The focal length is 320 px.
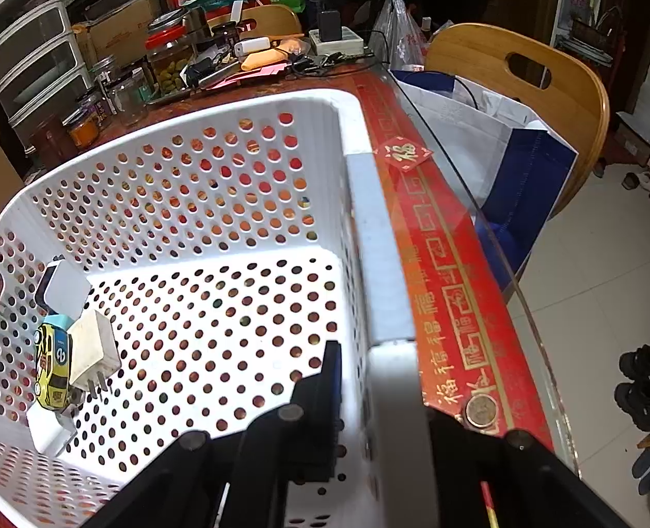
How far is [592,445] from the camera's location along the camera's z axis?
625mm

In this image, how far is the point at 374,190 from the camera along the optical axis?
9.7 centimetres

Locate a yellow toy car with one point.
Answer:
(51, 364)

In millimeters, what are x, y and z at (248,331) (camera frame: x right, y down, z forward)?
(-51, 44, 202)

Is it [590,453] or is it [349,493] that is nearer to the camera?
[349,493]

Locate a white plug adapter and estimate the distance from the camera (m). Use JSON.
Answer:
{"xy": [92, 346], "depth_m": 0.183}

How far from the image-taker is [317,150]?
0.17 meters

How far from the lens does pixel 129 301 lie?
0.23m

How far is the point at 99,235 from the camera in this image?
0.744 ft

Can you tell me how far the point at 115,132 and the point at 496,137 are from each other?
69.3 centimetres

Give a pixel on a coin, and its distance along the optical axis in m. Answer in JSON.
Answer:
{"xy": [480, 412], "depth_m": 0.159}

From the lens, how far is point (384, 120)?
374 mm

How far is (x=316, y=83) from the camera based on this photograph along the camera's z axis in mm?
468

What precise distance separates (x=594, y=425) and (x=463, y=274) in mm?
1044

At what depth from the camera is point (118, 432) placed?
0.538 feet

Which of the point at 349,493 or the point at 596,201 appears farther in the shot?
the point at 596,201

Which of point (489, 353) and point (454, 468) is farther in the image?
point (489, 353)

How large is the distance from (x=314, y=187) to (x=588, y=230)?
5.175 ft

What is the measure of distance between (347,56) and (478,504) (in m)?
0.65

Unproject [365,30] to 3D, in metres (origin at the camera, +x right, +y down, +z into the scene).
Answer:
(0.095, -0.633, 0.683)
